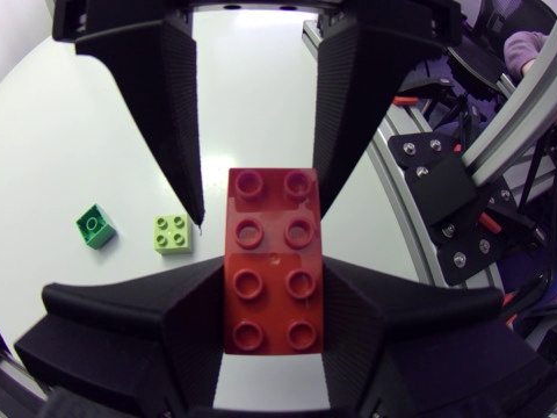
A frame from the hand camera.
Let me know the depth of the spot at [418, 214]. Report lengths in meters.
0.216 m
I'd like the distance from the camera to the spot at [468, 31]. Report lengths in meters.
0.964 m
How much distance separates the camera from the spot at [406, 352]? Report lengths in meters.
0.037 m
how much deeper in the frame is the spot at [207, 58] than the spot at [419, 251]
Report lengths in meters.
0.128 m
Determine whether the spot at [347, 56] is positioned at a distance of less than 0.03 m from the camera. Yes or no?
no
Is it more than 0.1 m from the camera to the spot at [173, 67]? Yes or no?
no
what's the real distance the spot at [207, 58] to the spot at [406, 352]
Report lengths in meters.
0.429 m
